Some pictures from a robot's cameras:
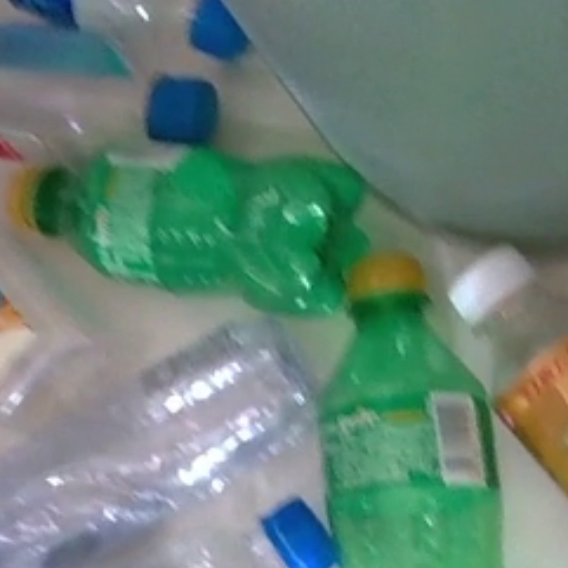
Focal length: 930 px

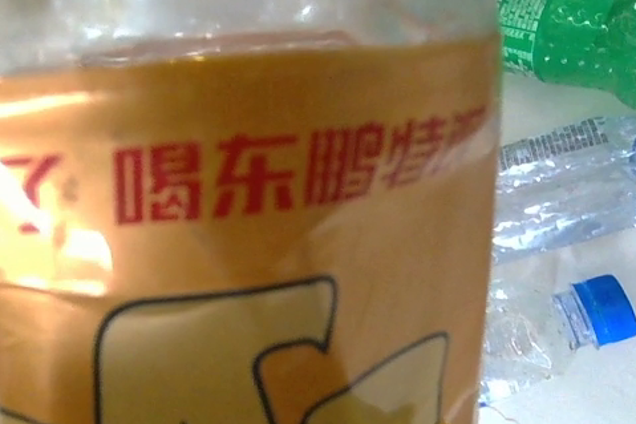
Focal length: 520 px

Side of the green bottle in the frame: right.
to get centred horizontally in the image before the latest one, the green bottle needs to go right.
